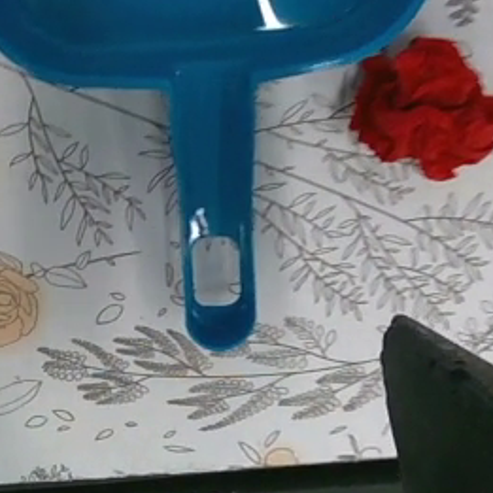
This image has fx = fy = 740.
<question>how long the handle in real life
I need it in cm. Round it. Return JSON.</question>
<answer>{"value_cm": 8}</answer>
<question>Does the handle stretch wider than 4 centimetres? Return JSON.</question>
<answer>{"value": false}</answer>
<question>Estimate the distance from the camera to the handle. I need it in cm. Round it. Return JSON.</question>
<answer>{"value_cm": 18}</answer>
